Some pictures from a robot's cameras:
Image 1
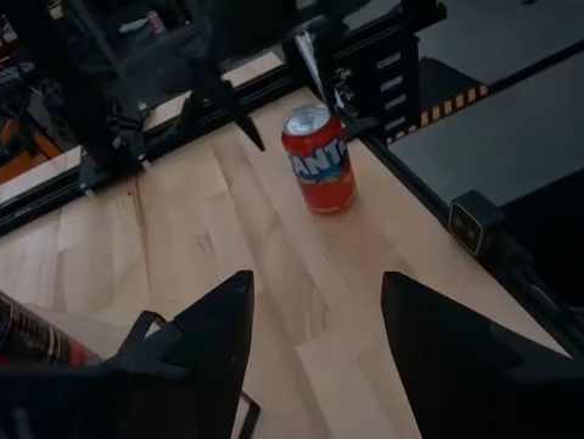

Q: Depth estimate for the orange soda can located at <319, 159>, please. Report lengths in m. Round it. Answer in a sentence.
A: It's about 0.4 m away.
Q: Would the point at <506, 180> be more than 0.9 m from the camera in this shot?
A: yes
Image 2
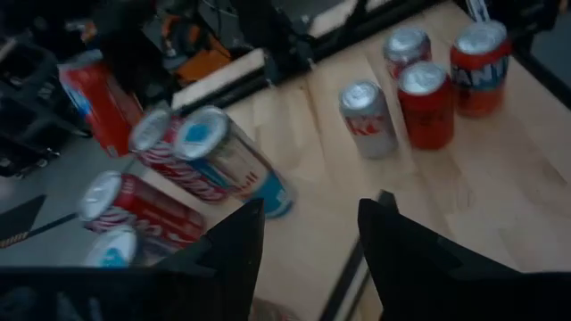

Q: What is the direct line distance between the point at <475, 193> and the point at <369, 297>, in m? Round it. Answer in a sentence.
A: It comes to 0.2 m.
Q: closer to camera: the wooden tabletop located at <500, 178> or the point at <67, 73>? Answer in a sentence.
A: The point at <67, 73> is in front.
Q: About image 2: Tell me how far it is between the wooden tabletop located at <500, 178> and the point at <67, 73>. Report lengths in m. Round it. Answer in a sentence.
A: The distance is about 0.5 m.
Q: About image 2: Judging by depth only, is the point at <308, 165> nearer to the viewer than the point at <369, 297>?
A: no
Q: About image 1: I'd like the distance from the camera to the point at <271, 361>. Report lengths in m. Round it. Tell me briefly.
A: About 0.4 m from the camera.
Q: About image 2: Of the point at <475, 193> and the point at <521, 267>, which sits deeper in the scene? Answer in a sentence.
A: I'd go with the point at <475, 193>.
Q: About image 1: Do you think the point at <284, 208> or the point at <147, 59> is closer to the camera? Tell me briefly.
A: Looks like the point at <284, 208>.
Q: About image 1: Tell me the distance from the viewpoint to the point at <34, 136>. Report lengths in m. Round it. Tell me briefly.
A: Approximately 2.1 m.
